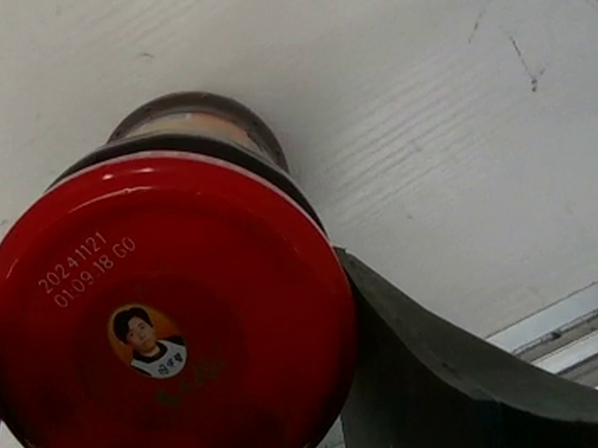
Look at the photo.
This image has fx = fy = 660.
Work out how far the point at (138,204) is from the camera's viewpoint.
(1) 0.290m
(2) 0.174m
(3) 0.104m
(3)
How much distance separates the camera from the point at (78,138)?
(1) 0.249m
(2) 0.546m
(1)
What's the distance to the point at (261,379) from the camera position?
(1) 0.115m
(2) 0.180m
(1)
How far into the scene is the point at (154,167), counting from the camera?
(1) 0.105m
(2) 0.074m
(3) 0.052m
(1)
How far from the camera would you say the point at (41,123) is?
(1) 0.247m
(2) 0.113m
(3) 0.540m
(1)
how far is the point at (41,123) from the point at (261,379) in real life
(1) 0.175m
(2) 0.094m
(1)
